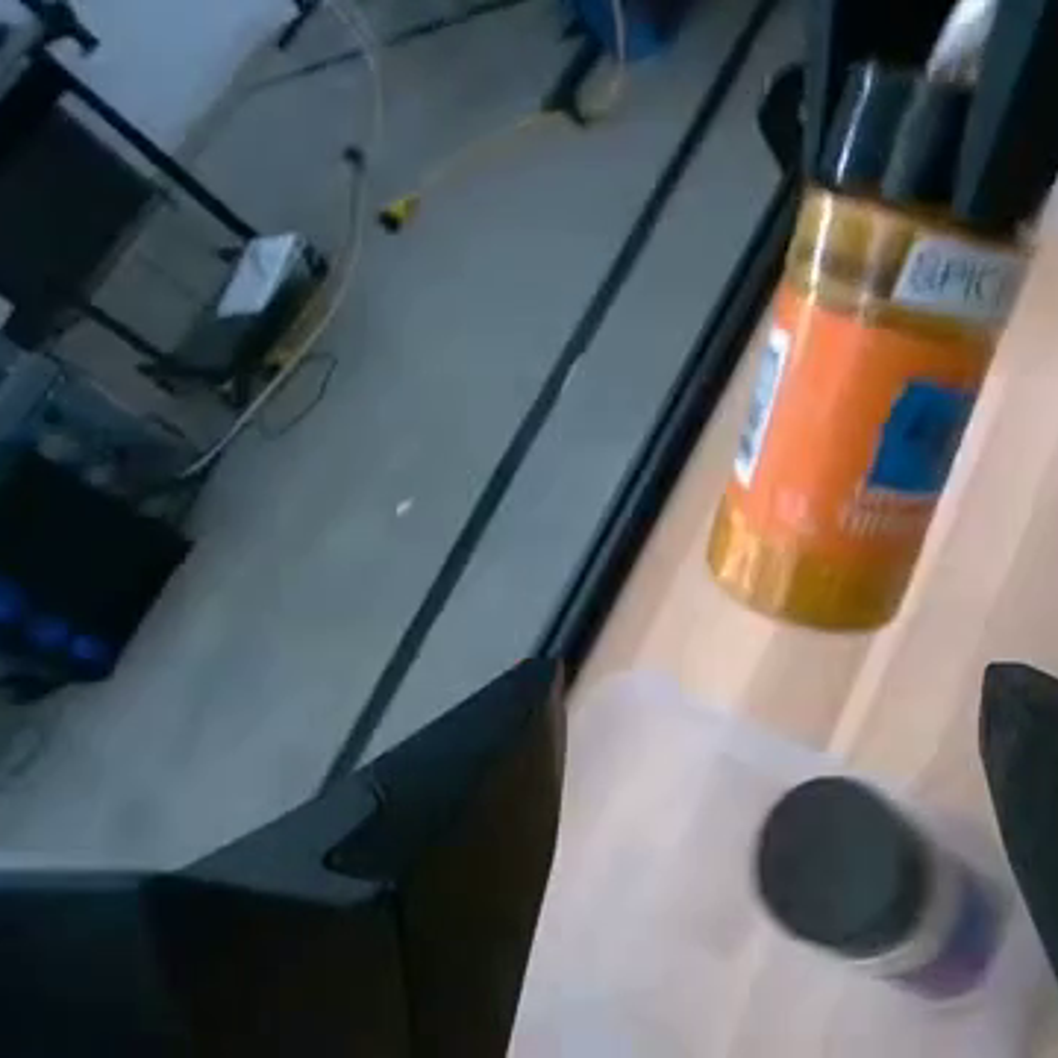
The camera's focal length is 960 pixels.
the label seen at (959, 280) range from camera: 17 cm.
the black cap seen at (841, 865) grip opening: 5 cm.
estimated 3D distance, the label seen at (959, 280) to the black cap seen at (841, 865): 16 cm.
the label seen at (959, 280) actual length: 2 cm.
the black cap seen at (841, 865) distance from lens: 26 cm.
